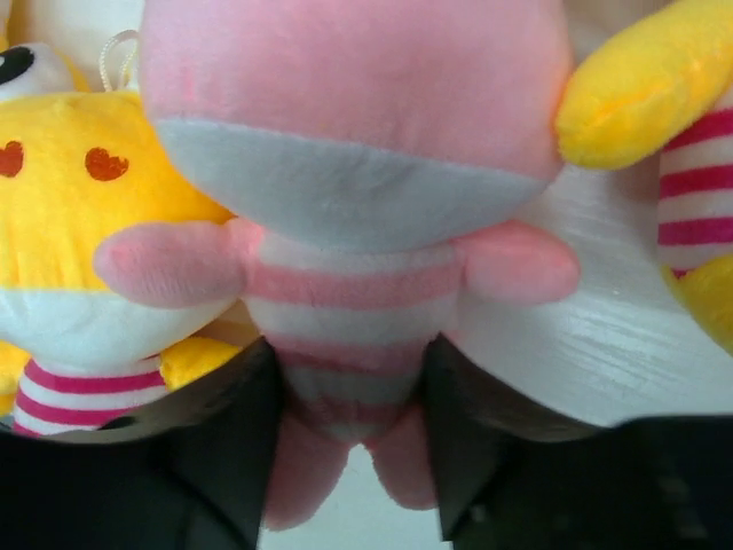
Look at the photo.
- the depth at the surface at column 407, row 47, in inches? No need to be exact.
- 3 in.
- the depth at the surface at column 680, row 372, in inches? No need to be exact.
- 6 in.
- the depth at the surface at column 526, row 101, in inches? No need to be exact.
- 4 in.
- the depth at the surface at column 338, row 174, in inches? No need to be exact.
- 3 in.
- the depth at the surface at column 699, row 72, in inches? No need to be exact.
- 3 in.
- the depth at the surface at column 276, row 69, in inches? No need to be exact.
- 3 in.
